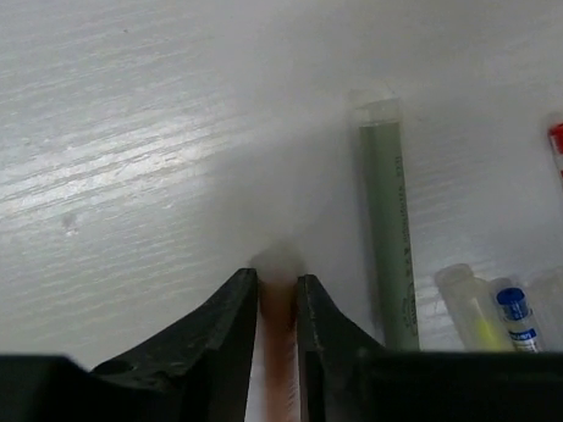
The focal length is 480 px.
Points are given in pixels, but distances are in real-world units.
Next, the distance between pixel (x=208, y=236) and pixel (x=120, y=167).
3.3 cm
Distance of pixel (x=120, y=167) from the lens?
14.4 cm
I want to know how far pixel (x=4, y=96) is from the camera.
14.0 cm
